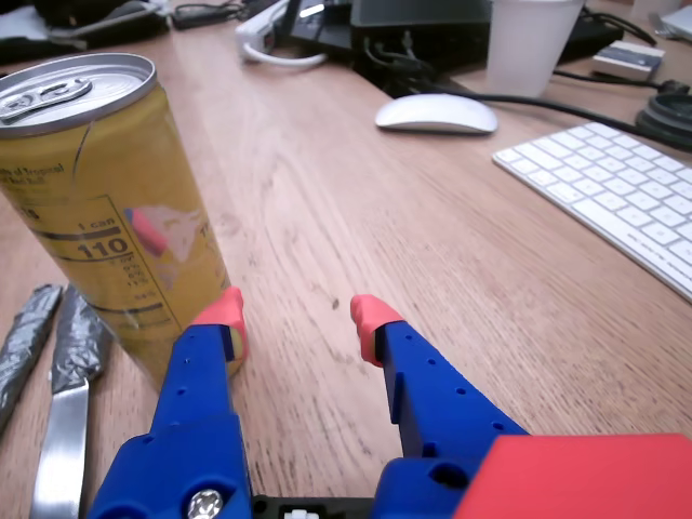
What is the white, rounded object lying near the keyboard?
a computer mouse
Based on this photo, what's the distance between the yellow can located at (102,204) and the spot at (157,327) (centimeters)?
6 cm
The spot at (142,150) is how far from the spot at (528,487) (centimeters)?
13 cm
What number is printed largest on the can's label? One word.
110
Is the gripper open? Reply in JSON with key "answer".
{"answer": "yes"}
